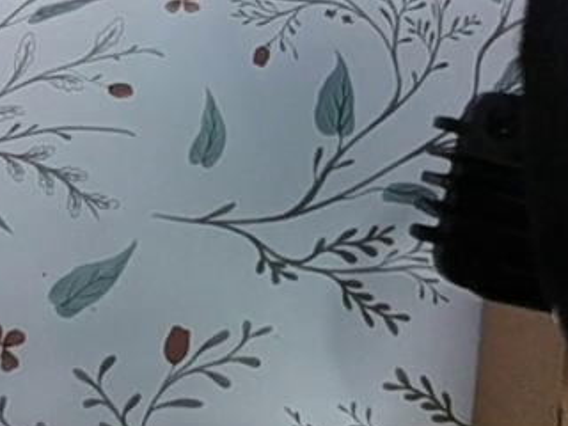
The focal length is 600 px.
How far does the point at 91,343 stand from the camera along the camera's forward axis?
0.172 m

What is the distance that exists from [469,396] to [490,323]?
25mm

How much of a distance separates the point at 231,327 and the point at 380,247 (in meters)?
0.055

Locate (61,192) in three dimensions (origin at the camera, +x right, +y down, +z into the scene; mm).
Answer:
(-70, -6, 182)

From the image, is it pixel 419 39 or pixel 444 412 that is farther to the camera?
pixel 419 39

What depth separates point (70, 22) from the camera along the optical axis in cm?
19.6

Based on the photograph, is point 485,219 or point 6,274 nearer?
point 485,219

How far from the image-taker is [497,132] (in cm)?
8.7

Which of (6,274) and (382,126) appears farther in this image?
(382,126)

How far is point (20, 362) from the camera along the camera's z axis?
167 millimetres

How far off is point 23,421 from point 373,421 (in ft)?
0.353

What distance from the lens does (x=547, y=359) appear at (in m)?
0.153

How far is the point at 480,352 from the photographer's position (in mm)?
191

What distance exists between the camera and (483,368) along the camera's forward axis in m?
0.186

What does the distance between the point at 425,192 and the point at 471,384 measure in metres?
0.067

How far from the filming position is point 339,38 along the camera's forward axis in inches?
8.34

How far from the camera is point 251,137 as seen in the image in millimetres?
197

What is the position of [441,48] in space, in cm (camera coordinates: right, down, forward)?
(5.9, -6.2, 21.8)

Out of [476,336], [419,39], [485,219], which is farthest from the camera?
[419,39]

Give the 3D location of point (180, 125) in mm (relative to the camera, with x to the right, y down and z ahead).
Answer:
(-34, -29, 194)

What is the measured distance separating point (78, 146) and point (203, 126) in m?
0.041

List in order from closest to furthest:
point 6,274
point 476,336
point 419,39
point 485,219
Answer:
1. point 485,219
2. point 6,274
3. point 476,336
4. point 419,39

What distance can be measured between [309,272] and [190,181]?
0.155ft
